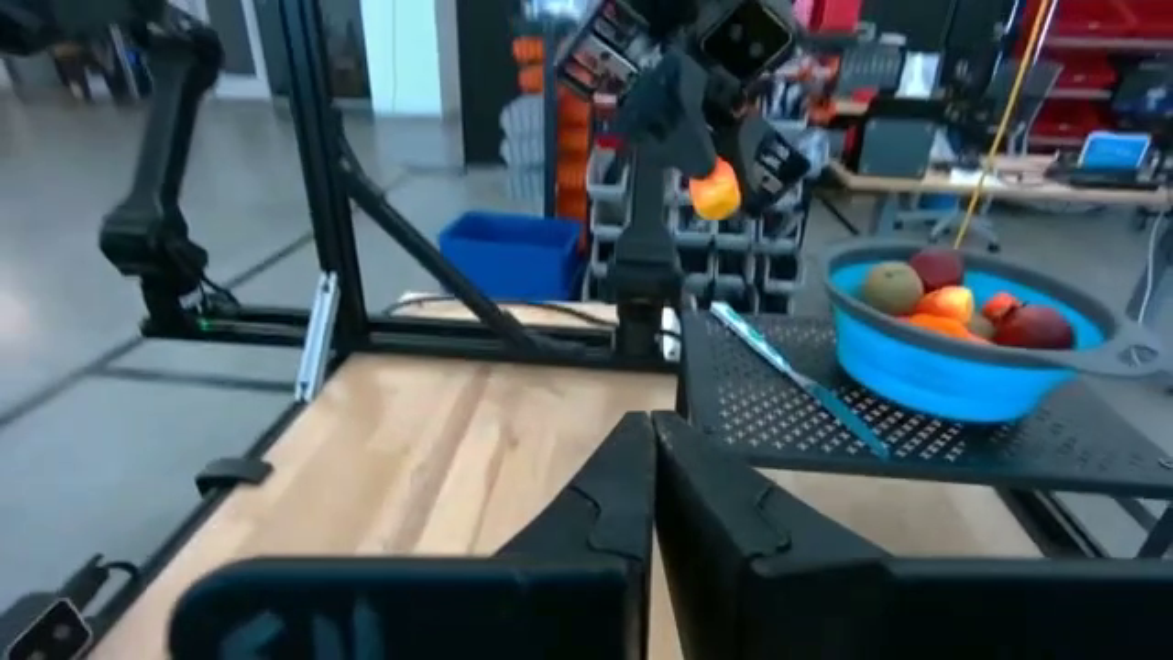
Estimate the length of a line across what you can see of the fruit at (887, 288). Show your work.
True size: about 4.5 cm
Endpoints: (862, 288), (922, 288)
Size in the image = 922 - 862 = 60 px
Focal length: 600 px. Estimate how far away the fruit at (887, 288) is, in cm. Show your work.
Depth = focal length * true size / size in the image = 600 * 4.5 / 60 = 45.0 cm
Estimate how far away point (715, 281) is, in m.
2.384
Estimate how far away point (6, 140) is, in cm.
515.1
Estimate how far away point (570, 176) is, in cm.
276.1
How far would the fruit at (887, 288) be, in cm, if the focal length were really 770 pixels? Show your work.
Depth = focal length * true size / size in the image = 770 * 4.5 / 60 = 57.8 cm
